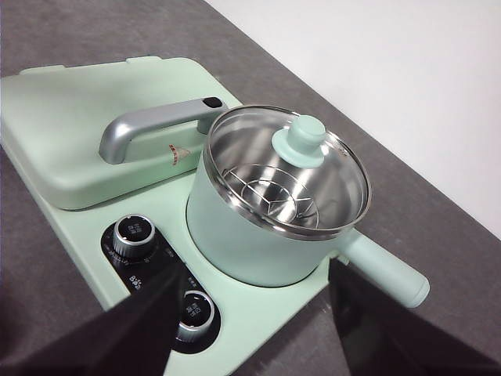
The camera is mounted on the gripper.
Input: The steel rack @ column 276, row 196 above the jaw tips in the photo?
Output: Yes
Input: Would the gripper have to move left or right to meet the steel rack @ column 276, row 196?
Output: Right
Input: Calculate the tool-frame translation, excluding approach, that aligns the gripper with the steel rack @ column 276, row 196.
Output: Right 0.021 m, then down 0.073 m
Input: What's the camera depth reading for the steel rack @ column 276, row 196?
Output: About 0.374 m
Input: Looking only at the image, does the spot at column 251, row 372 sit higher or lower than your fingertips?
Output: Lower
